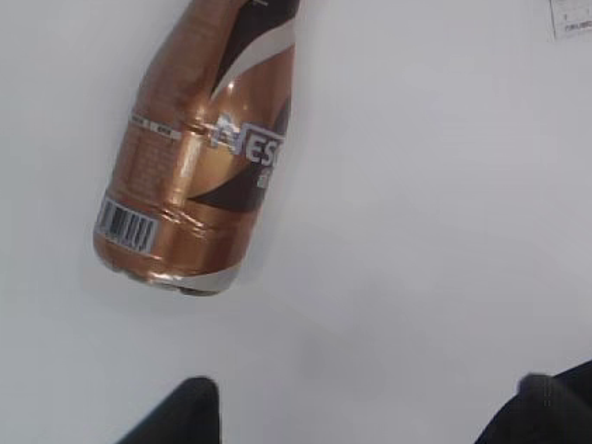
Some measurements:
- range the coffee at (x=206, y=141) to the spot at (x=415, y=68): 11 centimeters
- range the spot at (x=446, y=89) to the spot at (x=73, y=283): 18 centimeters
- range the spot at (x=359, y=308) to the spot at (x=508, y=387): 9 centimeters
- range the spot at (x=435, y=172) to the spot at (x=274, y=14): 10 centimeters
